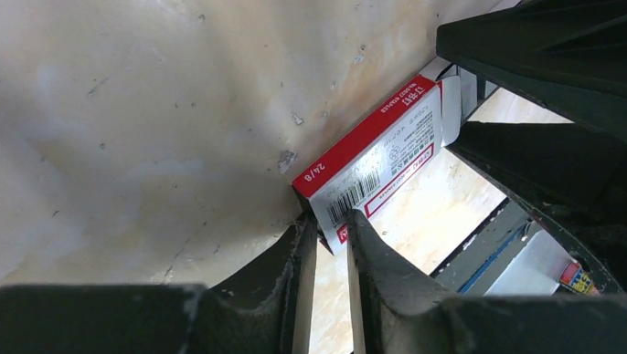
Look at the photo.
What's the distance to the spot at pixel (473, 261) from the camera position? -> 32.8 centimeters
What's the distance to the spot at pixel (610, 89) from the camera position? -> 9.8 centimeters
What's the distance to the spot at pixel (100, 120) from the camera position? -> 8.7 centimeters
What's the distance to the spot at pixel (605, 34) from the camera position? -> 11.1 centimeters
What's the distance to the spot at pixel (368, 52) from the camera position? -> 13.2 centimeters
